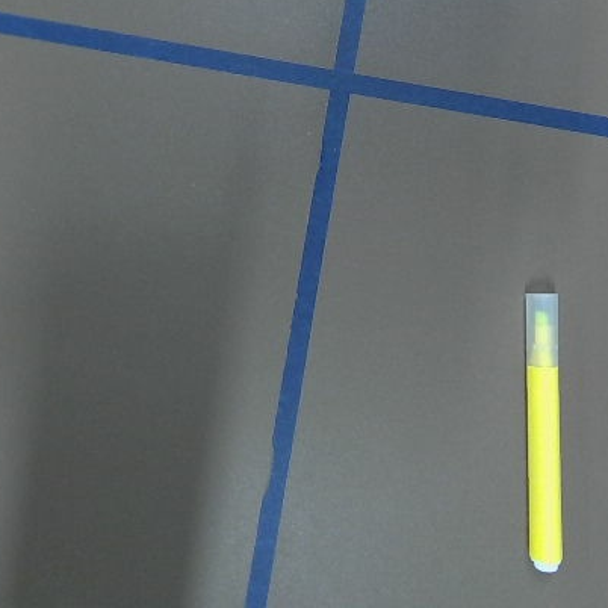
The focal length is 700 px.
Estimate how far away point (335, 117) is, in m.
0.35
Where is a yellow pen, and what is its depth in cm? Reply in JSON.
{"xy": [543, 433], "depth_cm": 34.5}
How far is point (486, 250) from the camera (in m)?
0.35
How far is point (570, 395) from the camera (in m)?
0.35
